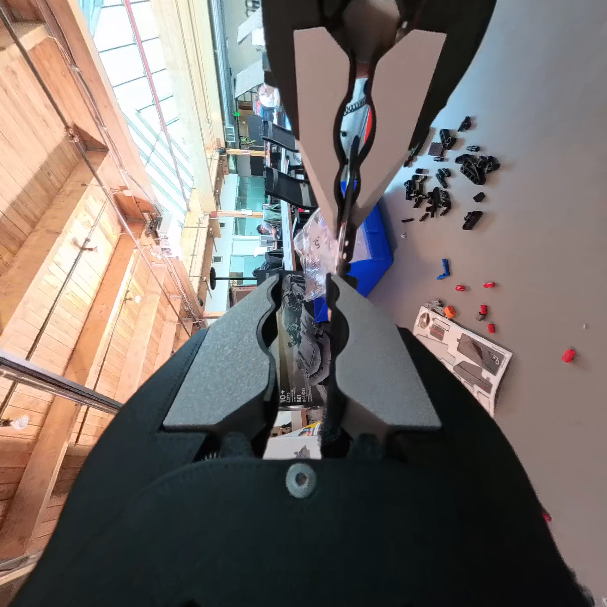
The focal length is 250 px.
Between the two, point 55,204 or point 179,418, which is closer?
point 179,418

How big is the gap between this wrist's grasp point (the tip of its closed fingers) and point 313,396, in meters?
0.530

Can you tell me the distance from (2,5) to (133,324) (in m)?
4.082

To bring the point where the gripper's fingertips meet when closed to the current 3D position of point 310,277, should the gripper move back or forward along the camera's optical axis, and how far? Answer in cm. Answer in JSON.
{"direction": "forward", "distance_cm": 52.2}

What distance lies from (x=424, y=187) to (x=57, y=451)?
13.441ft

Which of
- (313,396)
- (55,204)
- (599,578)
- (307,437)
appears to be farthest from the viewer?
(55,204)

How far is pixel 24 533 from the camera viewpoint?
239.4cm

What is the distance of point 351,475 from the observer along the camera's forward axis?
0.050 m

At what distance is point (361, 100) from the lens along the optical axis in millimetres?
610

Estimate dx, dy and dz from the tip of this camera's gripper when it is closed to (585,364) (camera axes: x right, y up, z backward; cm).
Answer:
(21.2, -6.1, -4.0)

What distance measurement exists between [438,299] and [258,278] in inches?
22.03

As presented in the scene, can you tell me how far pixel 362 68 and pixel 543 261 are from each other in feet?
0.705

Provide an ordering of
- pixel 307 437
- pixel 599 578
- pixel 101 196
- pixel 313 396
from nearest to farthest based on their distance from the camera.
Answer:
pixel 599 578, pixel 307 437, pixel 313 396, pixel 101 196

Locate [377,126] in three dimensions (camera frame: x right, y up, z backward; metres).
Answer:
(0.036, 0.086, -0.124)

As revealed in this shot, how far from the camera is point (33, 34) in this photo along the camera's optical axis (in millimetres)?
2458

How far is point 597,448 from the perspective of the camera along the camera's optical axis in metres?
0.185

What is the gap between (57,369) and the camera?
304.5 centimetres

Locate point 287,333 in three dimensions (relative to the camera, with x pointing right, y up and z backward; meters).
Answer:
(-0.042, -0.080, -0.680)

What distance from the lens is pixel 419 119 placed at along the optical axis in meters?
0.119

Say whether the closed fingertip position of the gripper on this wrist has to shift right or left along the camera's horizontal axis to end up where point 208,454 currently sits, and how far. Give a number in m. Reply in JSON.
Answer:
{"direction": "left", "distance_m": 0.023}

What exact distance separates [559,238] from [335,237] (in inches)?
7.56

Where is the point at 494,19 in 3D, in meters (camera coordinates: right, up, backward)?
(0.200, 0.296, -0.266)

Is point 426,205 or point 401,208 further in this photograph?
point 401,208

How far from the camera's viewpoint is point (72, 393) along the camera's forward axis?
108.33 inches

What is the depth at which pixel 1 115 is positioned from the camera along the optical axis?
7.965 feet

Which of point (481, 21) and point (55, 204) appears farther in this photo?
point (55, 204)

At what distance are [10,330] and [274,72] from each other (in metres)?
3.316
